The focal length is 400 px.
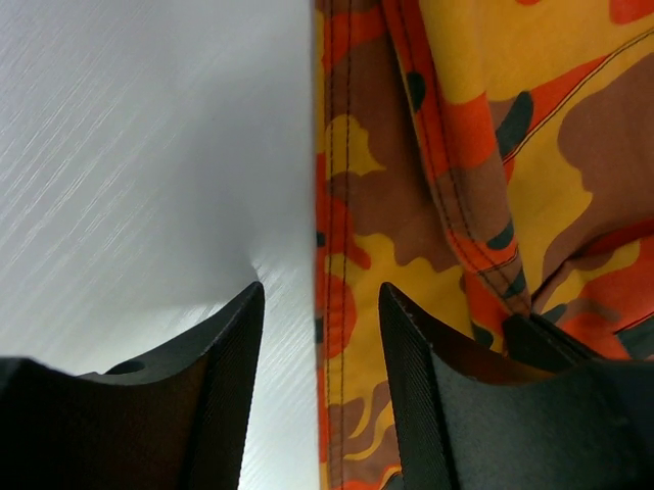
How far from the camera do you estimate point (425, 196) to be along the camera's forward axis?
0.152 metres

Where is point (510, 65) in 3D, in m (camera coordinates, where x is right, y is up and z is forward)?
(0.066, 0.066, 0.144)

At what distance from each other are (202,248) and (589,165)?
176 millimetres

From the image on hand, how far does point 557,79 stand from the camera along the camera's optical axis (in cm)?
15.6

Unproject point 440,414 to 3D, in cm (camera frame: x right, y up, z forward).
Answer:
(2.0, -3.0, 7.0)

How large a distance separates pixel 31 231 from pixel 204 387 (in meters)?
0.077

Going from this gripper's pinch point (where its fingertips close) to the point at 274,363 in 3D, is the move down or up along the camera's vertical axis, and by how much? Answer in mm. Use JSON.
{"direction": "down", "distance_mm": 30}

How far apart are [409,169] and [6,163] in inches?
4.70

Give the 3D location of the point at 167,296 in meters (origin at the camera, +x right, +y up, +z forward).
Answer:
(-0.054, -0.017, 0.134)

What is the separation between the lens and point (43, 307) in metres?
0.120

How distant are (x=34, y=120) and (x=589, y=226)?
237 millimetres

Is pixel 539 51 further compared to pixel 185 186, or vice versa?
pixel 539 51

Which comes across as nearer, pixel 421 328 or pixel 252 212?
pixel 421 328

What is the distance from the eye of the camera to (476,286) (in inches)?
7.02

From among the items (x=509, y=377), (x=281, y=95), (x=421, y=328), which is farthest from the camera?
(x=281, y=95)

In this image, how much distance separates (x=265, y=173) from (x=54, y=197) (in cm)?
6.0

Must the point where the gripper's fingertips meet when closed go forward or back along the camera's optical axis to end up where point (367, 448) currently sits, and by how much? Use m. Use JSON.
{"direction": "forward", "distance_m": 0.060}

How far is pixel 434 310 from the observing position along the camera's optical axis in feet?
0.608

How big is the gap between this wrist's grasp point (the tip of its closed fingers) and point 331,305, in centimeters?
1.3

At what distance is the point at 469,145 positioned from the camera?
0.426 ft

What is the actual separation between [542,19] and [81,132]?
15.5cm

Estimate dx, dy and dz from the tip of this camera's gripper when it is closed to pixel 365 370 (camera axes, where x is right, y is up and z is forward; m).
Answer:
(0.020, -0.038, 0.032)

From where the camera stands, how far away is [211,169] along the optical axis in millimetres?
123

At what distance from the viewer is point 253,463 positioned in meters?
0.185

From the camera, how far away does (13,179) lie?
0.104 meters

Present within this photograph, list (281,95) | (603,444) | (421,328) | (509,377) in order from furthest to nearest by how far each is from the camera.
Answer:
(281,95), (421,328), (509,377), (603,444)

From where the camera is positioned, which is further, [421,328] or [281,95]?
[281,95]
